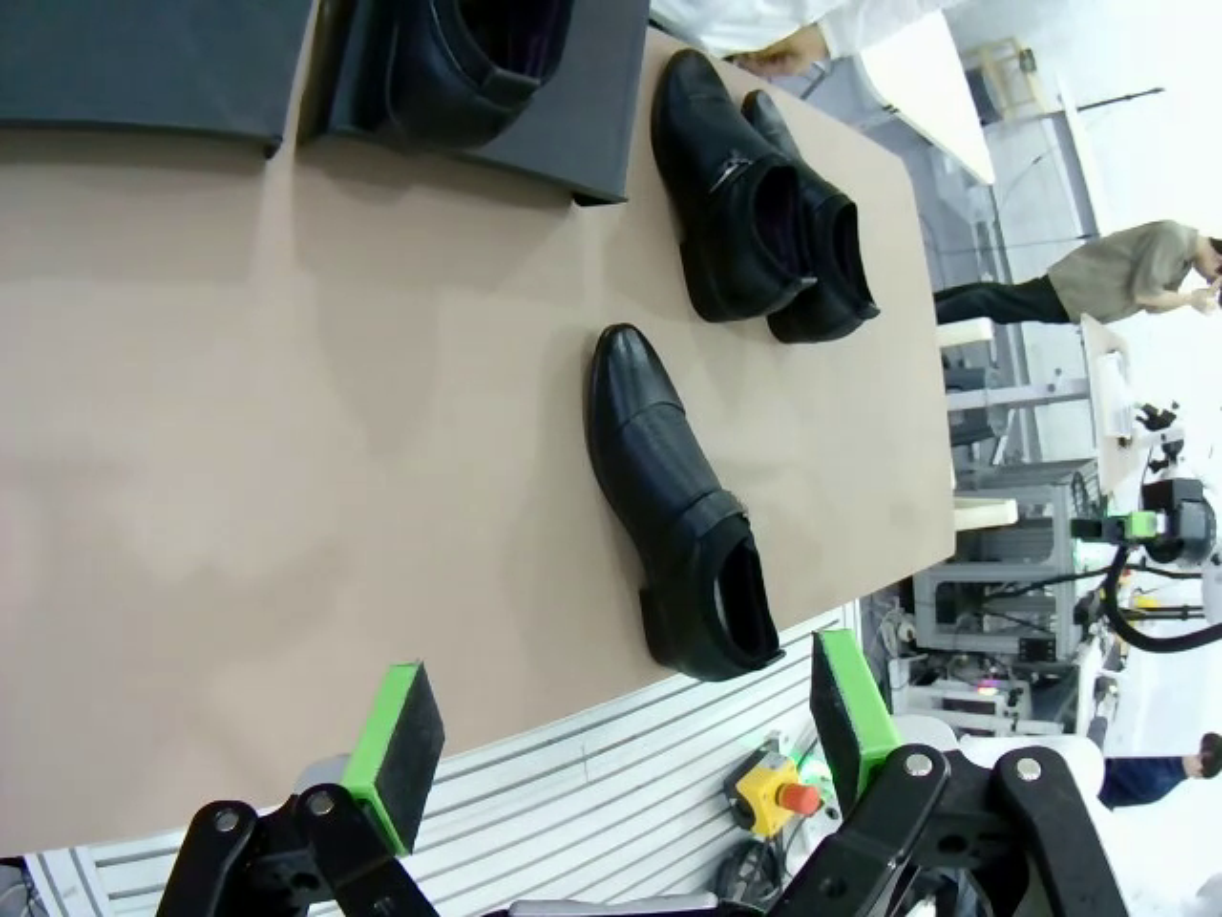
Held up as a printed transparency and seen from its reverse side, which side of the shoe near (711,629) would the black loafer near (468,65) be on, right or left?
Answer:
Right
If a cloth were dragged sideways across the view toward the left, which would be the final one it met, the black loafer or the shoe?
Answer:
The black loafer
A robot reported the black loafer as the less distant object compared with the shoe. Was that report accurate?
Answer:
Yes
